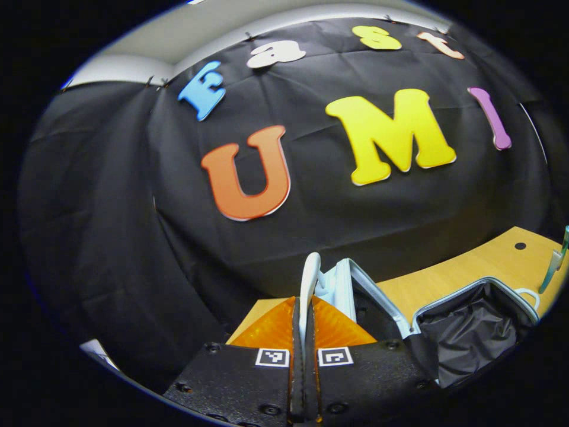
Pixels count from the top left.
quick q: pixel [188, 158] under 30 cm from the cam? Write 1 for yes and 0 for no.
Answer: 0
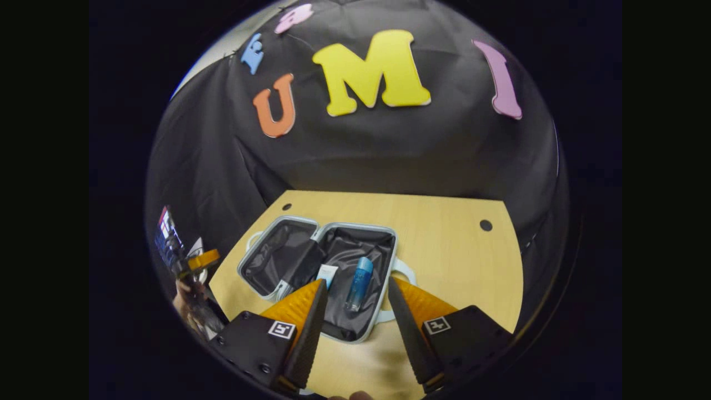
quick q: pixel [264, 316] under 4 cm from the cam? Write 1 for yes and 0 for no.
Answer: 0
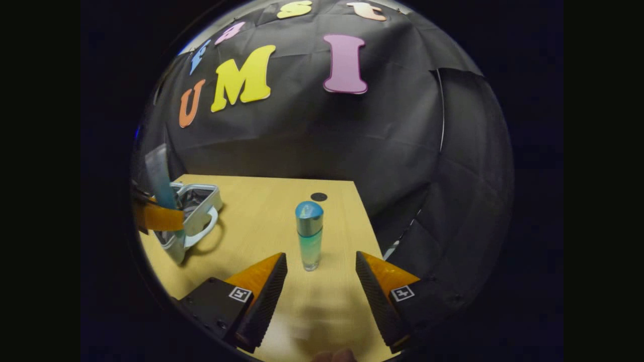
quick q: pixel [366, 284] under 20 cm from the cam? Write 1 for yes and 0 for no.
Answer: 1
